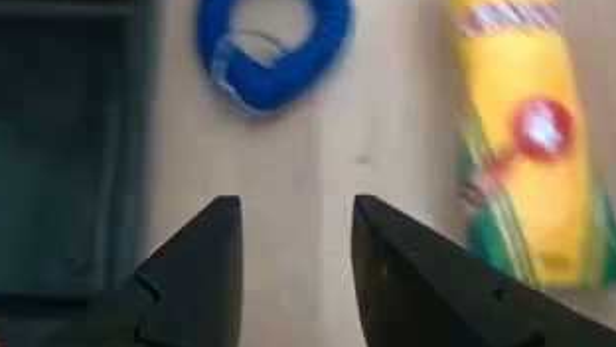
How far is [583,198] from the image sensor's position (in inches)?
5.93

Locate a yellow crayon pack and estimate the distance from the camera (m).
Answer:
(524, 127), 0.153 m

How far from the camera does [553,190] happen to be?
5.93 inches

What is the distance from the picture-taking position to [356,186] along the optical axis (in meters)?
0.17

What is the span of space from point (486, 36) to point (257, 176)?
6.6cm

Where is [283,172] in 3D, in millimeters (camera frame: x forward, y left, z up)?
(168, 7, 1)

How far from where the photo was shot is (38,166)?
160 millimetres

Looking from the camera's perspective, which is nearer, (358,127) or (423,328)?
(423,328)

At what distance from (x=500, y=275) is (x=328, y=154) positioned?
0.09 metres

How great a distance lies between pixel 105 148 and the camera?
0.536ft

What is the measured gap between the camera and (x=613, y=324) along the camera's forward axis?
0.535 feet

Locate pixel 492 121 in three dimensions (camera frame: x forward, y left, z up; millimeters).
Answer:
(154, -42, 13)

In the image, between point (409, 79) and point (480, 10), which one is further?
point (409, 79)

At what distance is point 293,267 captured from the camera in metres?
0.16

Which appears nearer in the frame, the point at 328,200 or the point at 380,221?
the point at 380,221

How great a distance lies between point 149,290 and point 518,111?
109mm

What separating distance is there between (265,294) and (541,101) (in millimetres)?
79

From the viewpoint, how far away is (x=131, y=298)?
0.07 meters
